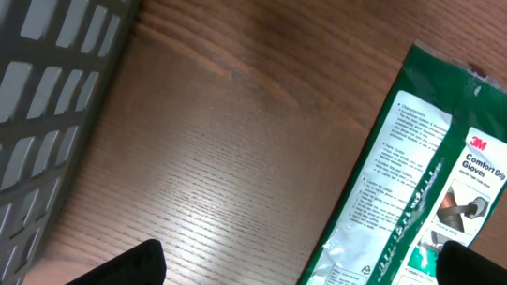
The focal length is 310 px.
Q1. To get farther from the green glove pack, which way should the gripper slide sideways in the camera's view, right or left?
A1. left

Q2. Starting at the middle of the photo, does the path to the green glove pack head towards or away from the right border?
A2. towards

